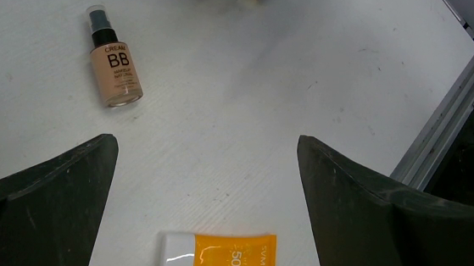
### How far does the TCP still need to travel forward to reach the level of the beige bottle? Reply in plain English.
About 123 mm, forward only.

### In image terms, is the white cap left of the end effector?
yes

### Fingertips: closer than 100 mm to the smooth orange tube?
no

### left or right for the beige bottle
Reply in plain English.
Left for the beige bottle.

